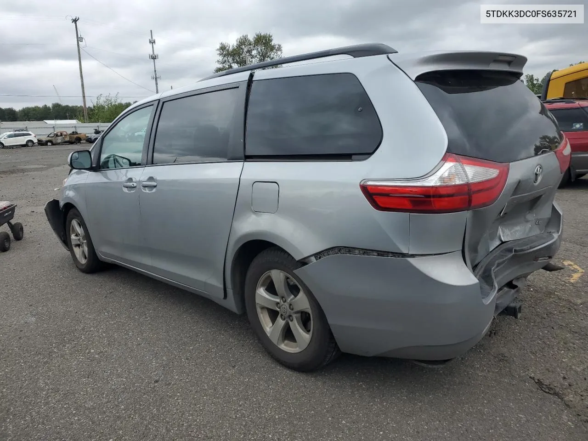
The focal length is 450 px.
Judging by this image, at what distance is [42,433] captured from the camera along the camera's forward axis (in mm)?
2346

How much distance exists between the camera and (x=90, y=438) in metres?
2.30

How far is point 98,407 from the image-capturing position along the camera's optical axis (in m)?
2.54

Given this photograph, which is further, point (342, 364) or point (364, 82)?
point (342, 364)

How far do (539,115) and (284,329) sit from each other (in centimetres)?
208

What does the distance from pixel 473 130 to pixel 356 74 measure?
0.68 metres

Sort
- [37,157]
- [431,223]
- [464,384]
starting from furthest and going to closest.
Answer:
[37,157], [464,384], [431,223]

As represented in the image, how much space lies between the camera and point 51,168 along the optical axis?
18094 mm

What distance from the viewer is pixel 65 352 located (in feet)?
10.4

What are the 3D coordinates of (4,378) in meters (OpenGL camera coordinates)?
(-1.84, -1.00, -2.88)

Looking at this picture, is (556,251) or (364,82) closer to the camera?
(364,82)

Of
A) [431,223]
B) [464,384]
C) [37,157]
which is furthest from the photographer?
[37,157]

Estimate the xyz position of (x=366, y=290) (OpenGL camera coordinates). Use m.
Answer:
(0.36, -0.35, -2.27)

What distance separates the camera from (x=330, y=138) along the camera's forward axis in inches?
97.7

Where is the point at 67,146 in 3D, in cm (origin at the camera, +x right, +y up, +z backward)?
(-2144, 703, -4294)

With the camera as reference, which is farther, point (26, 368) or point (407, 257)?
point (26, 368)

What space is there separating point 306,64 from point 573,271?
130 inches

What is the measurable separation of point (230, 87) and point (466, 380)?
95.1 inches

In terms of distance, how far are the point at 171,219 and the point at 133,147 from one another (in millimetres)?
1011

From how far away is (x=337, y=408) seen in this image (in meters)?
2.45

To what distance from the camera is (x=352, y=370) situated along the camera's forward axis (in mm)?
2791

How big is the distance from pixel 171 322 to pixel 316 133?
200 centimetres

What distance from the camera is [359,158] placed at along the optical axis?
91.0 inches
